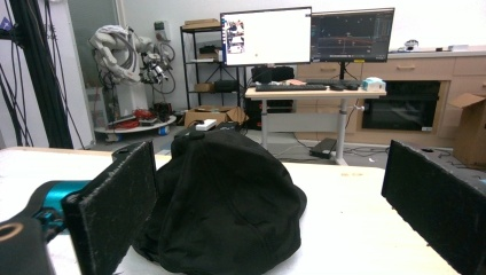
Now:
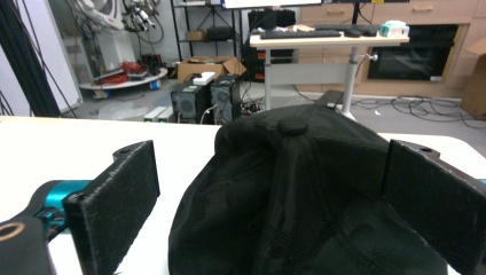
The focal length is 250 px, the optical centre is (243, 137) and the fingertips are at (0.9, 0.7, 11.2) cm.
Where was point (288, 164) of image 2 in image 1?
[188, 154]
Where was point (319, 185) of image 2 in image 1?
[213, 170]
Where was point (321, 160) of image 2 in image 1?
[212, 155]
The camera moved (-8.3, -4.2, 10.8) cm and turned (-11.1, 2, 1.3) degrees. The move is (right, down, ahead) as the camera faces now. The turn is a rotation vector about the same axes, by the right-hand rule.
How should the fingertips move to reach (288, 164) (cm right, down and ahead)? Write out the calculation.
In image 1: (188, 154)
Lens distortion: small
Without the rotation = (188, 154) rotated by (11.1, -2, -1.3) degrees = (178, 107)
Parallax in x = 178 − 288 = -110 px
Pixels from centre = 178 − 243 = -65 px
Depth = (focal length × move right − pixels from centre × move ahead) / parallax = (250 × (-8.3) − (-65) × 10.8) / (-110) = (-2075 − (-702)) / (-110) = -1373 / (-110) = 12.5 cm
Right of the camera = (x − centre x) × depth / focal length = (288 − 243) × 12.5 / 250 = 2.2 cm
Down from the camera = (y − centre y) × depth / focal length = (164 − 137) × 12.5 / 250 = 1.4 cm
Offset = (right, down, depth) − fingertips = (2.2, 1.4, 12.5) − (0.9, 0.7, 11.2) = (1.3, 0.7, 1.3) cm
Would closing now pinch that exact spot? maybe
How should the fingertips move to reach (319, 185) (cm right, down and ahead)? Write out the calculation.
In image 1: (213, 170)
Lens distortion: small
Without the rotation = (213, 170) rotated by (11.1, -2, -1.3) degrees = (205, 122)
Parallax in x = 205 − 319 = -114 px
Pixels from centre = 205 − 243 = -38 px
Depth = (focal length × move right − pixels from centre × move ahead) / parallax = (250 × (-8.3) − (-38) × 10.8) / (-114) = (-2075 − (-410.4)) / (-114) = -1664.6 / (-114) = 14.6 cm
Right of the camera = (x − centre x) × depth / focal length = (319 − 243) × 14.6 / 250 = 4.4 cm
Down from the camera = (y − centre y) × depth / focal length = (185 − 137) × 14.6 / 250 = 2.8 cm
Offset = (right, down, depth) − fingertips = (4.4, 2.8, 14.6) − (0.9, 0.7, 11.2) = (3.5, 2.1, 3.4) cm
Would closing now pinch that exact spot? no
